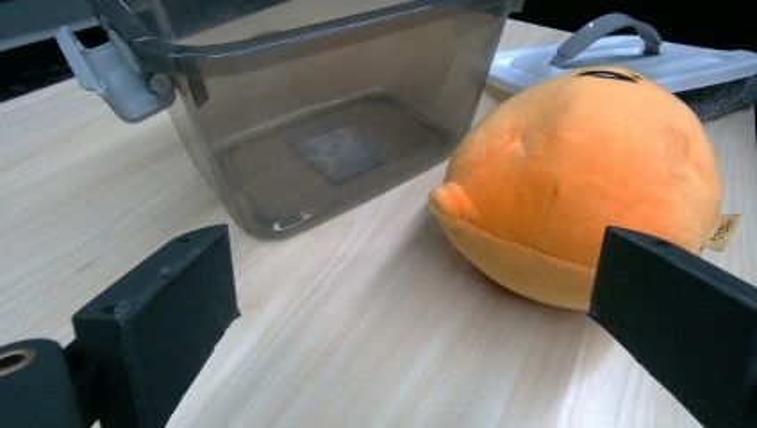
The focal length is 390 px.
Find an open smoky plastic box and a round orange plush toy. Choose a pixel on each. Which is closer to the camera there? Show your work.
Open smoky plastic box: pixel (313, 116), depth ≈ 20.0 cm
Round orange plush toy: pixel (579, 179), depth ≈ 15.6 cm
Depths: 15.6 < 20.0
Closer: round orange plush toy
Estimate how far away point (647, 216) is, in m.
0.150
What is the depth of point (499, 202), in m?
0.172
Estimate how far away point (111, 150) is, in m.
0.315
